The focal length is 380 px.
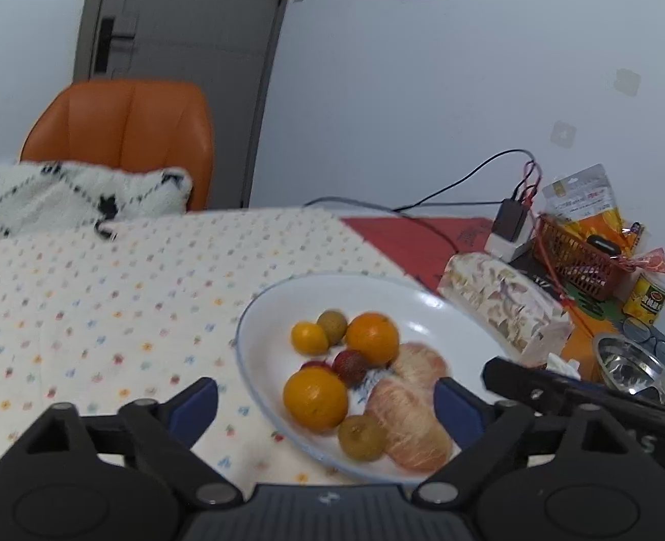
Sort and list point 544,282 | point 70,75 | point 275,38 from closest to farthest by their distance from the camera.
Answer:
point 544,282, point 70,75, point 275,38

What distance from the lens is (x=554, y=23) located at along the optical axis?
608 millimetres

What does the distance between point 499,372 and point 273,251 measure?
0.30 m

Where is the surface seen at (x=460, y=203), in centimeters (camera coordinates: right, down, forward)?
(32.6, -17.5, 92.0)

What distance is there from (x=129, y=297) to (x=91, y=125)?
648 mm

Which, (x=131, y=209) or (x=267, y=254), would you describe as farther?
(x=131, y=209)

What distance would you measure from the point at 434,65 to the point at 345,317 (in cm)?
88.5

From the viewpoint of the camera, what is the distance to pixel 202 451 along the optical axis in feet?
0.61

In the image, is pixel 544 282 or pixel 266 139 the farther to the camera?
pixel 266 139

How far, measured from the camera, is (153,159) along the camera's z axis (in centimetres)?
75.3

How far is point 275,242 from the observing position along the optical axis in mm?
440

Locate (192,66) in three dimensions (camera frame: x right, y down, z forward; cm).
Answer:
(-58.4, -86.8, 135.3)

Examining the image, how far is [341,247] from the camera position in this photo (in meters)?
0.47

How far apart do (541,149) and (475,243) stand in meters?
0.32

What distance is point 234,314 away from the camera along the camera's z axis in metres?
0.30

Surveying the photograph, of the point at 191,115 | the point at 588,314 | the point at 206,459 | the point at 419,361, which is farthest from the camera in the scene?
the point at 191,115

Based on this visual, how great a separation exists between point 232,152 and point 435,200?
1.08 m

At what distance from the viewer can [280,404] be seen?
0.675ft

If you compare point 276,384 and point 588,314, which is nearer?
point 276,384

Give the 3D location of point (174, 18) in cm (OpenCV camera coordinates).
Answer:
(-63.1, -103.6, 118.7)

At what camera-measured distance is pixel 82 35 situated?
998 mm

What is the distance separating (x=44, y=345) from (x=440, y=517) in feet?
0.93

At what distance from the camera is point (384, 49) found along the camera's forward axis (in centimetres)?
103.2
